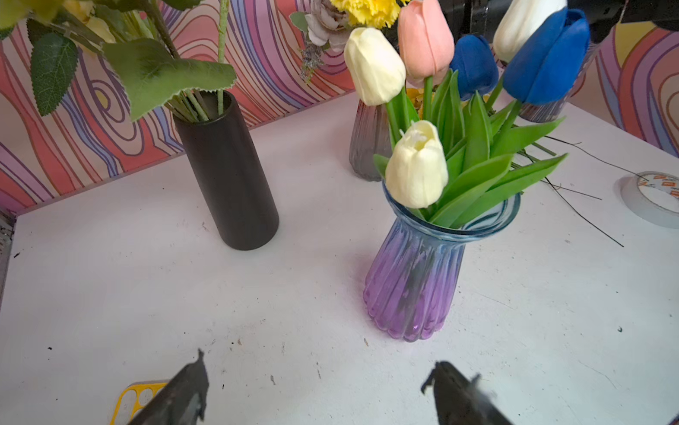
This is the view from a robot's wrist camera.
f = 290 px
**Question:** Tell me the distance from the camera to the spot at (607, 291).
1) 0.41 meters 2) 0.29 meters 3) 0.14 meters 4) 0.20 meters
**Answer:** 1) 0.41 meters

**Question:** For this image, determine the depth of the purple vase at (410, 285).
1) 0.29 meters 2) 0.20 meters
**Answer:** 1) 0.29 meters

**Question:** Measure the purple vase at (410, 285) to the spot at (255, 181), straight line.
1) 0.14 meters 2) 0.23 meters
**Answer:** 2) 0.23 meters

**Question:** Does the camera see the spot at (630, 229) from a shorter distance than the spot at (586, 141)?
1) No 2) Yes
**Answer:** 2) Yes

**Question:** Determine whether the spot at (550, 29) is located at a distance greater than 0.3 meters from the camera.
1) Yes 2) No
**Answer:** 2) No

